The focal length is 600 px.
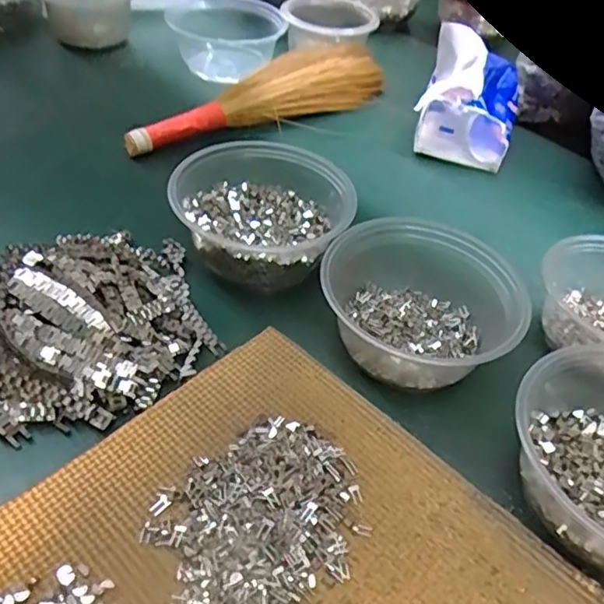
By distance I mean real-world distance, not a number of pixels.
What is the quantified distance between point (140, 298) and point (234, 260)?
0.070 meters

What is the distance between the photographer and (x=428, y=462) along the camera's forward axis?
13.92 inches

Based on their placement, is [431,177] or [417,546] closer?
[417,546]

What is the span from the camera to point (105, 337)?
358 mm

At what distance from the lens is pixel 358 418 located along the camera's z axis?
1.215 ft

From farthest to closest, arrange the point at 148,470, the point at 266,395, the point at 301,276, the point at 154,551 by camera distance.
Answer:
1. the point at 301,276
2. the point at 266,395
3. the point at 148,470
4. the point at 154,551

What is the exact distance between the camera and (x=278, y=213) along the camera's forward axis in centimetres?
48.8

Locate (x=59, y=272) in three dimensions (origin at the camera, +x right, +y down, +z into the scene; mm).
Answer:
(-155, -19, 383)

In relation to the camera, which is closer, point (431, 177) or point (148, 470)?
point (148, 470)

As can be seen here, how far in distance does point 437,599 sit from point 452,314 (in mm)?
202

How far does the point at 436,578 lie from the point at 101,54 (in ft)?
2.120

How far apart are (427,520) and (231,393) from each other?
136mm

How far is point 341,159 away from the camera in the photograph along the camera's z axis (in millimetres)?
598

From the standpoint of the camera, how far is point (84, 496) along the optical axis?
1.033 ft

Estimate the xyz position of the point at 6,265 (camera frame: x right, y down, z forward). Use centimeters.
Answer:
(-19.6, -2.5, 39.8)

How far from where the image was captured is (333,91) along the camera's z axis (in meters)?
0.635

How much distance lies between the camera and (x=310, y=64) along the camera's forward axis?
61.8cm

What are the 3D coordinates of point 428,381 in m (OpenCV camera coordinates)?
(0.081, 0.051, 0.384)

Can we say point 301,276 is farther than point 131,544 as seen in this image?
Yes

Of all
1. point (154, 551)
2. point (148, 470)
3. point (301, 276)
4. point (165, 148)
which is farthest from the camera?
point (165, 148)

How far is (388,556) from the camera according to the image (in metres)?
0.312

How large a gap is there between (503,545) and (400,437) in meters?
0.080

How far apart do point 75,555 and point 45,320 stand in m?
0.135
